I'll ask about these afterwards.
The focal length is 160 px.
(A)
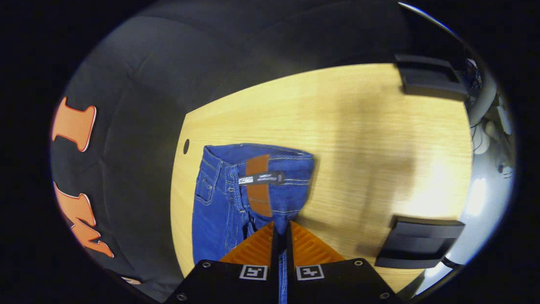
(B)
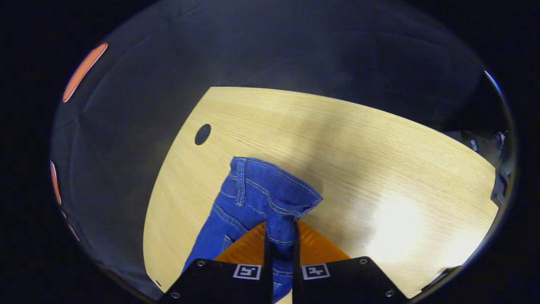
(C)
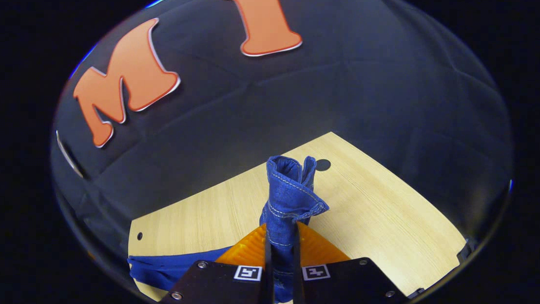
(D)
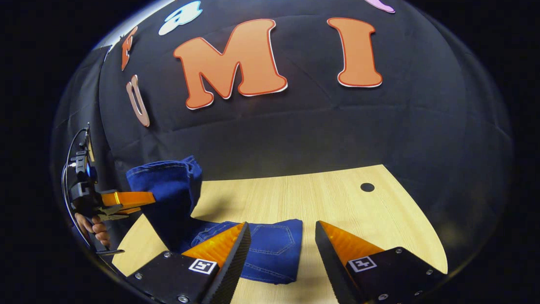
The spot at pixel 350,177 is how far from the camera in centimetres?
Its depth is about 59.3 centimeters.

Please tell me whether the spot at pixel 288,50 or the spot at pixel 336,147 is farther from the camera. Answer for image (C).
The spot at pixel 336,147 is deeper.

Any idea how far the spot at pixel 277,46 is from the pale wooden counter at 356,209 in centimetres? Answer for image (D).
Around 63.2 centimeters, point to point.

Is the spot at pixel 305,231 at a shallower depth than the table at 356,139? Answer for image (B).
Yes.

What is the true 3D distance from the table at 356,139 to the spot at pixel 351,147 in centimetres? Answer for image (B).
Just about 1.3 centimeters.

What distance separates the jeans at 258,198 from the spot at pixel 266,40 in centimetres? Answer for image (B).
My estimate is 49.7 centimeters.

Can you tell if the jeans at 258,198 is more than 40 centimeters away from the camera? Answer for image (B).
No.

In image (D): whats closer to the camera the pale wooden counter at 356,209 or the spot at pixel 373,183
The pale wooden counter at 356,209, I think.

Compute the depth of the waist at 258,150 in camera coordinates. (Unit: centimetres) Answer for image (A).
The waist at 258,150 sits about 22.4 centimeters away.

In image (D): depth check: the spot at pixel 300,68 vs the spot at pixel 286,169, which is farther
Looks like the spot at pixel 286,169.

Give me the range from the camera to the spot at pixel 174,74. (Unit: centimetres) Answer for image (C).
About 28.0 centimeters from the camera.

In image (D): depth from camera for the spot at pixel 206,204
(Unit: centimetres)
59.3 centimeters.

